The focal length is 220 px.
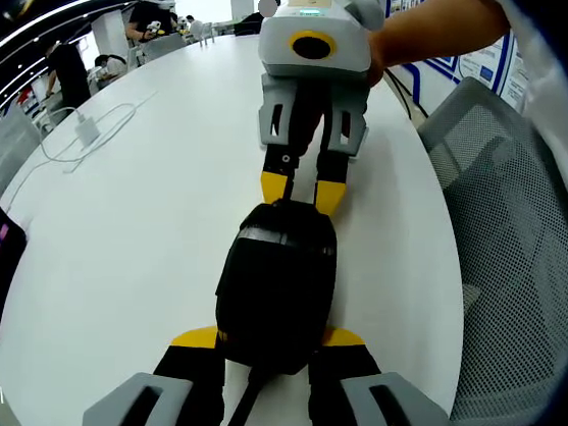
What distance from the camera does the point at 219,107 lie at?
331mm

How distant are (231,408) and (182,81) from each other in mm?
668

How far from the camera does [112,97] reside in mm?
492

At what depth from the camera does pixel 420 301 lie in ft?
0.482

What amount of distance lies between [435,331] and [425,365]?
3.1 centimetres

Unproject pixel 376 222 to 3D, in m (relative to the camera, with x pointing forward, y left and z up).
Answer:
(0.193, -0.089, -0.008)

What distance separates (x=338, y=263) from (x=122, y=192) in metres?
0.256

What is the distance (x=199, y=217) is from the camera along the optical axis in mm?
192

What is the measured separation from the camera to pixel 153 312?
13.5 centimetres

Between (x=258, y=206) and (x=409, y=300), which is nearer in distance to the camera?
(x=258, y=206)

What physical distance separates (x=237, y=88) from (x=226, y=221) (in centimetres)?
34.0

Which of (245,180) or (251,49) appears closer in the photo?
(245,180)

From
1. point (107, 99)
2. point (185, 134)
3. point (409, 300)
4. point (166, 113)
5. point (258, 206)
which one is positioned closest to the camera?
point (258, 206)

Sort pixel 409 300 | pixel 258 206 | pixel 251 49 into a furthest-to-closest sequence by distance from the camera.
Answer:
pixel 251 49, pixel 409 300, pixel 258 206

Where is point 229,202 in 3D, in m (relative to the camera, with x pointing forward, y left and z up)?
(0.203, 0.052, 0.011)

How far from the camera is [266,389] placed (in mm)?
106

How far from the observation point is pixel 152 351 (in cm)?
11.6

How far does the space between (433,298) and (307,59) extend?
21.5cm

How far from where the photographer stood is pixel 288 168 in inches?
6.49

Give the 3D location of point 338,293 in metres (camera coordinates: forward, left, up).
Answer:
(0.153, -0.042, -0.060)

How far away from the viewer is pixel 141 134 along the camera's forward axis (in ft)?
0.964

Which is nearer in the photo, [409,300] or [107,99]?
[409,300]

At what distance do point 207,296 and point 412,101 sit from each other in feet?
11.173
